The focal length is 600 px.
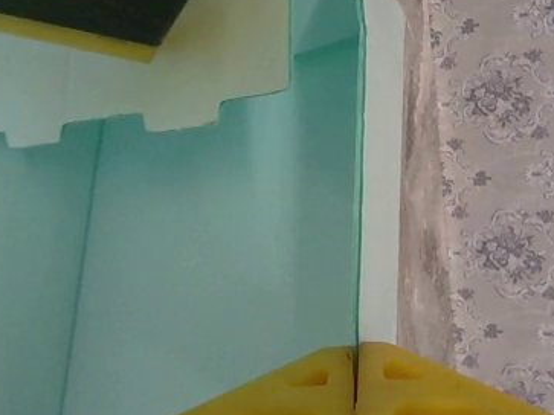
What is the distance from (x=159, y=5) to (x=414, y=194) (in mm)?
316

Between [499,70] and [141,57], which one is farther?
[499,70]

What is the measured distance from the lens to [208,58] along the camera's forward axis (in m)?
0.12

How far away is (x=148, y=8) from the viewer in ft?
0.26

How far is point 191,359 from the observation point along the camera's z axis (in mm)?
162

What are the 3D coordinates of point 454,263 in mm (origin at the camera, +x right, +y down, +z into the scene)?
(137, 43, 454)

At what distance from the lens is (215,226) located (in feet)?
0.53

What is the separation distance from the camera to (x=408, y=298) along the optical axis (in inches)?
14.39

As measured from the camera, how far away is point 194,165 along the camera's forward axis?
16.5 cm

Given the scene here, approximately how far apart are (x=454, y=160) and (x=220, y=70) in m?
0.36

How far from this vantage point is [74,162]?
183mm

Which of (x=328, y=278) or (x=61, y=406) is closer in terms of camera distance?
(x=328, y=278)

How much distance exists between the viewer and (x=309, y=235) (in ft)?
0.48

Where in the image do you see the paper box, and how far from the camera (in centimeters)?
[206,241], 16.2 centimeters

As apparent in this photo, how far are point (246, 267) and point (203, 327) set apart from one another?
20 mm

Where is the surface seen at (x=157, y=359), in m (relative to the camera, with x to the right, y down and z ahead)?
(-0.031, 0.040, 0.167)

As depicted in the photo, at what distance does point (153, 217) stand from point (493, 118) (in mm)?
326

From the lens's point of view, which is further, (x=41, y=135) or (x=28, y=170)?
(x=28, y=170)
